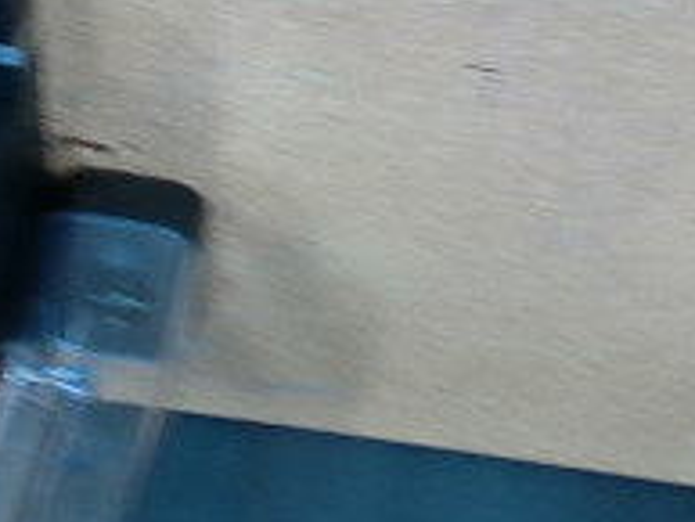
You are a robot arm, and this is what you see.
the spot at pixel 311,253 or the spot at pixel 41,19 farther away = spot at pixel 311,253
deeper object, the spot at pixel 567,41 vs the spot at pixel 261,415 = spot at pixel 261,415
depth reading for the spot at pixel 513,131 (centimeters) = 49.9
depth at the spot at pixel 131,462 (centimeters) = 46.4
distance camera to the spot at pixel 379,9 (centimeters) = 45.6
